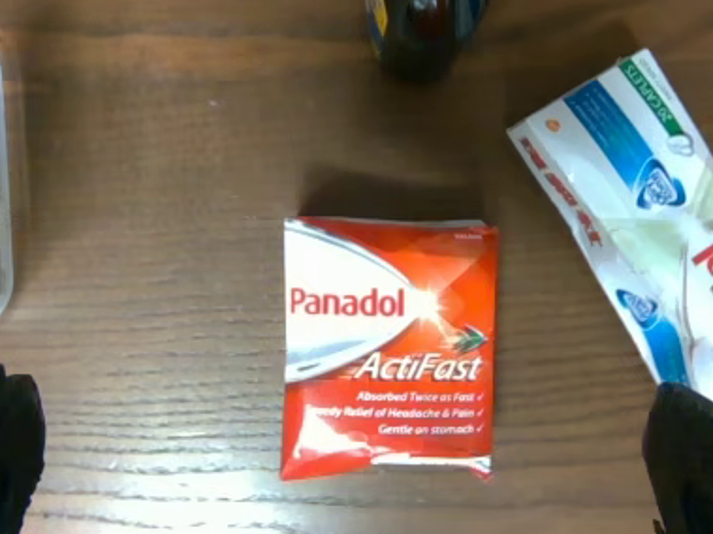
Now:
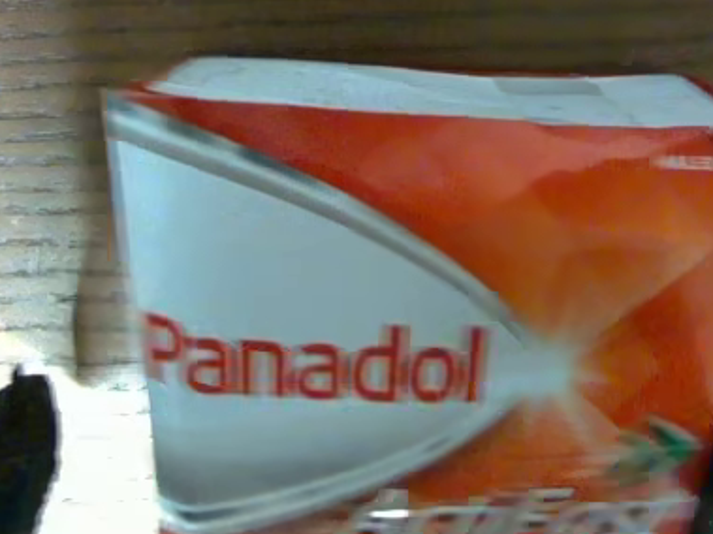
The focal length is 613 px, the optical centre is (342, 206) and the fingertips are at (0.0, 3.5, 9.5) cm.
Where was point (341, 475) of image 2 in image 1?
[356, 346]
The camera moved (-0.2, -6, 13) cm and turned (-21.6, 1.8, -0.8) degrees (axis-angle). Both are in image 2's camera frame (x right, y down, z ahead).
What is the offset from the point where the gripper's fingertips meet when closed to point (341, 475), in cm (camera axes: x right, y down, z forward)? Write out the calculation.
Match in image 1: (356, 346)
Lens distortion: small
With the camera's turn undone = (356, 346) rotated by (21.6, -1.8, 0.8) degrees = (336, 112)
Parallax in y = 112 - 475 = -363 px
Pixels from centre = 112 - 206 = -94 px
Depth = (focal length * move down - pixels from centre * move ahead) / parallax = (613 * (-6) - (-94) * 13) / (-363) = (-3678 - (-1222)) / (-363) = -2456 / (-363) = 6.8 cm
Right of the camera = (x - centre x) * depth / focal length = (341 - 342) * 6.8 / 613 = 0.0 cm
Down from the camera = (y - centre y) * depth / focal length = (475 - 206) * 6.8 / 613 = 3.0 cm
From the fingertips = (right, down, depth) - fingertips = (0.0, 3.0, 6.8) - (0.0, 3.5, 9.5) = (0.0, -0.5, -2.7) cm
Between the fingers? maybe
